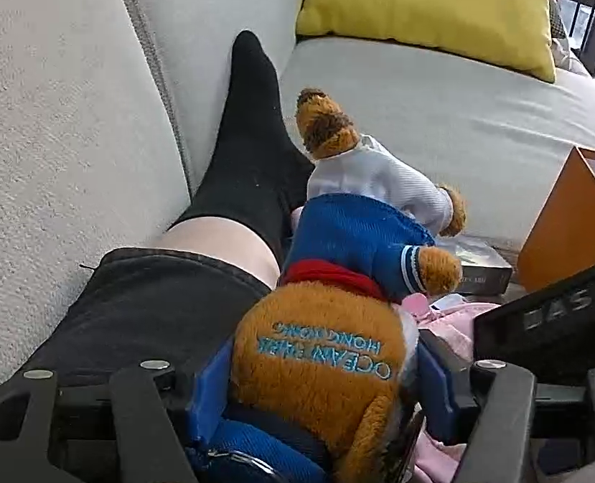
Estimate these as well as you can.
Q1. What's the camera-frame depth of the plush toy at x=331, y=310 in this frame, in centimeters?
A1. 11.7cm

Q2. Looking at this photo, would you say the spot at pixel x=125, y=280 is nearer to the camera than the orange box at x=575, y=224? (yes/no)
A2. yes

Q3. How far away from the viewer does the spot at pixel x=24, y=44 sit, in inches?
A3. 8.8in

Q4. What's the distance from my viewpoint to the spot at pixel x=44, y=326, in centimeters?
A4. 22.5cm

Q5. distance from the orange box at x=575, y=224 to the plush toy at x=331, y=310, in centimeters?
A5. 26.7cm

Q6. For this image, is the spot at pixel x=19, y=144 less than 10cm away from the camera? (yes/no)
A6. no

